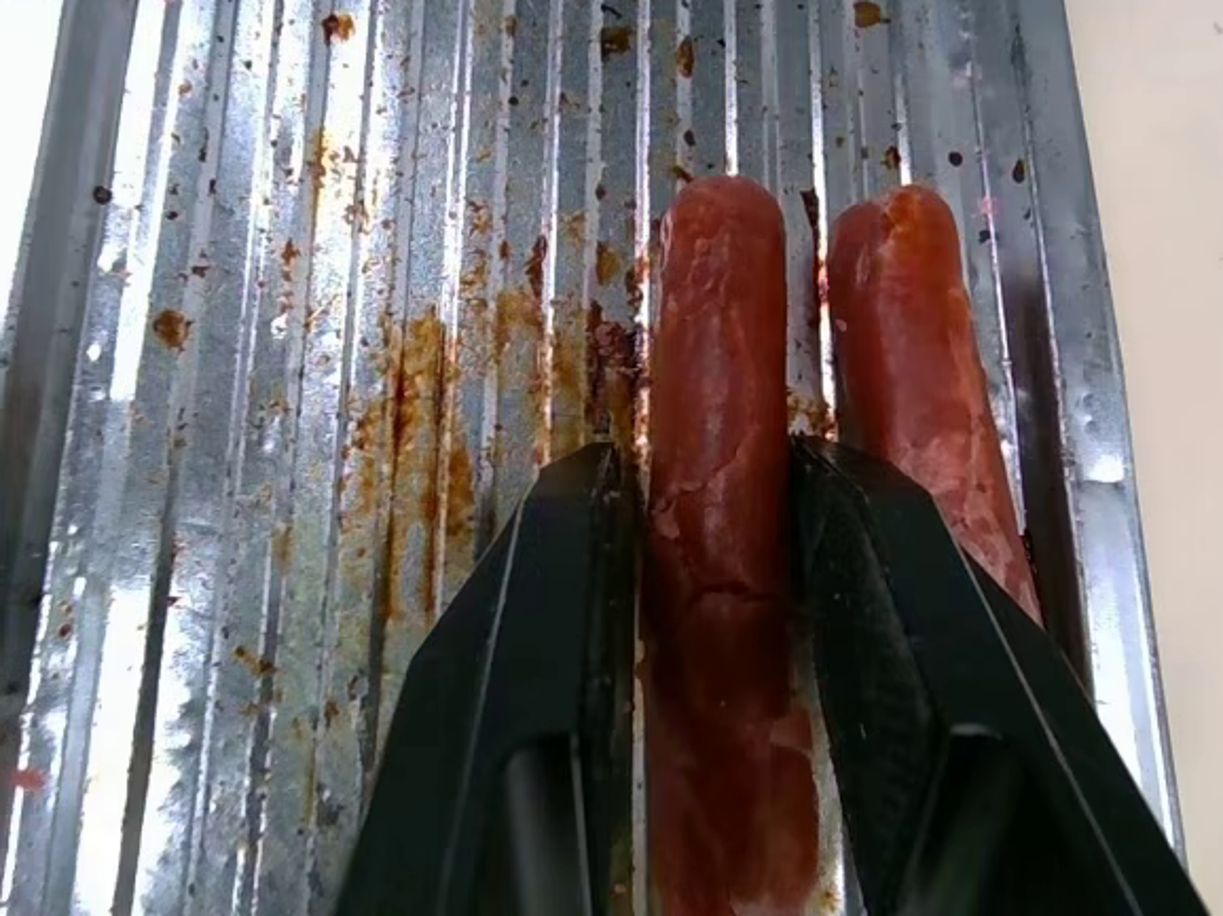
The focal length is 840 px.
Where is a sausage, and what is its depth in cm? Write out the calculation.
Location: (720, 517)
Edges: (645, 550), (787, 544)
Size in pixels = √((787 − 645)² + (550 − 544)²) = 142 px
Physical size ≈ 1.5 cm
Distance = focal length × physical size ÷ size in pixels = 840 × 1.5 ÷ 142 = 8.9 cm
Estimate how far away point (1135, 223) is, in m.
0.131
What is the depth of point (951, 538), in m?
0.072
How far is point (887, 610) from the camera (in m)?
0.066
